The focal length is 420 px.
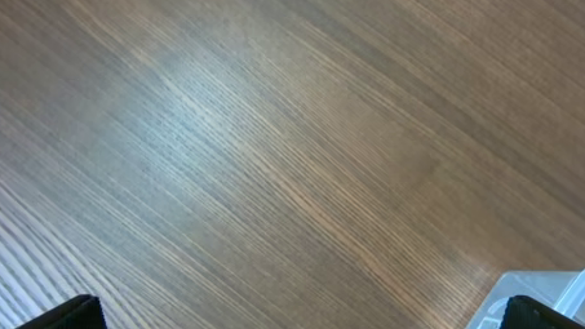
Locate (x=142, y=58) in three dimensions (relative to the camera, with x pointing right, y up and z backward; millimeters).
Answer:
(-114, 81, -324)

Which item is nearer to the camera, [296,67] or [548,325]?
[548,325]

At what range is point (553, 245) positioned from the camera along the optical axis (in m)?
0.312

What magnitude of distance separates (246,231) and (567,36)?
0.312 m

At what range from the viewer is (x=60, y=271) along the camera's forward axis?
11.54 inches

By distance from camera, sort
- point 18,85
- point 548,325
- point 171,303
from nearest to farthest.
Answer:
point 548,325 → point 171,303 → point 18,85

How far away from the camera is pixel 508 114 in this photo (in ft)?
1.082

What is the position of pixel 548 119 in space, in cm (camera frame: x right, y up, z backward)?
(20.8, 3.7, -33.1)

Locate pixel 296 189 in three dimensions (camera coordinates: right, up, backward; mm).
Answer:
(3, -18, -311)

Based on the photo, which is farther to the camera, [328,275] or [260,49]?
[260,49]

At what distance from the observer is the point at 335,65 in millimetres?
330

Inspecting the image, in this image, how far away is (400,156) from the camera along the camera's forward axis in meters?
0.319

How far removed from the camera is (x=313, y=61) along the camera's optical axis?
330 millimetres

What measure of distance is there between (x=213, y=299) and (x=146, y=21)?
217mm

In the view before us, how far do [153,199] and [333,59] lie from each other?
173 mm

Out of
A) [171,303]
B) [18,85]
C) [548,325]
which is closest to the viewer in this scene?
[548,325]

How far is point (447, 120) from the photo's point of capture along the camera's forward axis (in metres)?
0.326

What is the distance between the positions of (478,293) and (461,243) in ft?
0.126

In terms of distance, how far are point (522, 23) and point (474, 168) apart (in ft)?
0.443

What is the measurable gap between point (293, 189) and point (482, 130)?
0.514ft

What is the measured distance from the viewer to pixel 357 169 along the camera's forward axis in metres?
0.316

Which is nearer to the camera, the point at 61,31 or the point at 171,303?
the point at 171,303

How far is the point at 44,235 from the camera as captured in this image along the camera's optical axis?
297 millimetres
